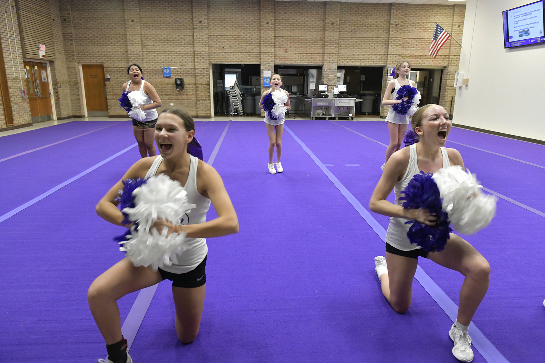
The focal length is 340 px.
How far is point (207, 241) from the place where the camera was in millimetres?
3660

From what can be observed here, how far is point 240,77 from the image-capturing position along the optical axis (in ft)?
62.6

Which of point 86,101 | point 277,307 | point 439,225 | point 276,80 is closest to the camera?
point 439,225

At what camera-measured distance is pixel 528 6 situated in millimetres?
9855

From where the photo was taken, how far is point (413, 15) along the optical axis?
16402mm

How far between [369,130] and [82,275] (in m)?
11.2

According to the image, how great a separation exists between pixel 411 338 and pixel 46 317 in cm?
247

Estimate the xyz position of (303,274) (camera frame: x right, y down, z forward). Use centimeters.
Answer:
(27, 81, 298)

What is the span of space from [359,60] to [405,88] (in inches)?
477

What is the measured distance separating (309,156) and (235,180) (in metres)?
2.57

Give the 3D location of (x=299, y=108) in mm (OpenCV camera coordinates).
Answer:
(1557, -4150, 19620)

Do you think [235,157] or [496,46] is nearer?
[235,157]

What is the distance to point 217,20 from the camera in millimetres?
15932

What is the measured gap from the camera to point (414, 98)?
5576 millimetres

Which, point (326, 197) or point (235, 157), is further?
point (235, 157)

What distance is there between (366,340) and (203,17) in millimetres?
16446

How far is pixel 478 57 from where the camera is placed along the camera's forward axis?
1268cm

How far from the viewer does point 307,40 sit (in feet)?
53.7

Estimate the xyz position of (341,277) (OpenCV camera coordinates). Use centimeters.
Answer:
(59, 82, 293)

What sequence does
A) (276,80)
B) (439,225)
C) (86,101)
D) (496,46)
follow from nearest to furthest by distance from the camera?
(439,225) < (276,80) < (496,46) < (86,101)

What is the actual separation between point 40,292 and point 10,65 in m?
13.3

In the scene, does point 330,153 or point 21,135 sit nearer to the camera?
point 330,153

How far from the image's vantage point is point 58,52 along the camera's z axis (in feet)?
50.9
